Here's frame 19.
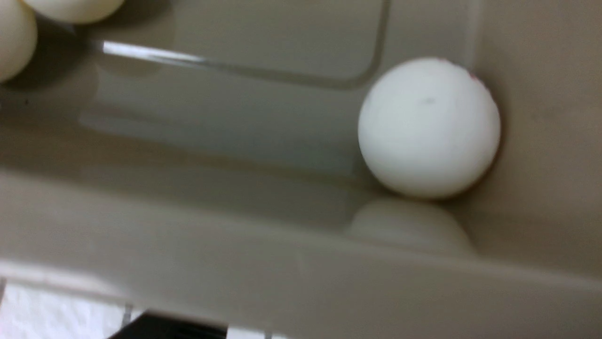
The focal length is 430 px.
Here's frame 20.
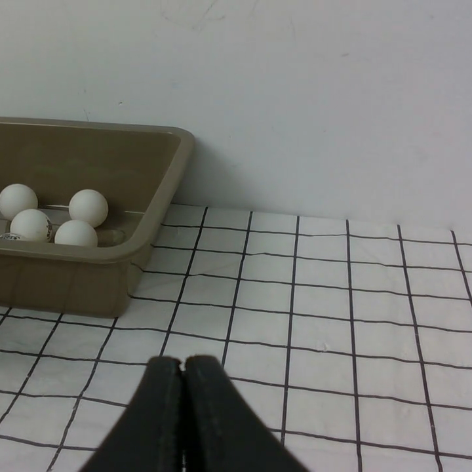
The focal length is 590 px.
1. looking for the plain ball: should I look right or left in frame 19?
Right.
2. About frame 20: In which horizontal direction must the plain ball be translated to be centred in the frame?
Right.
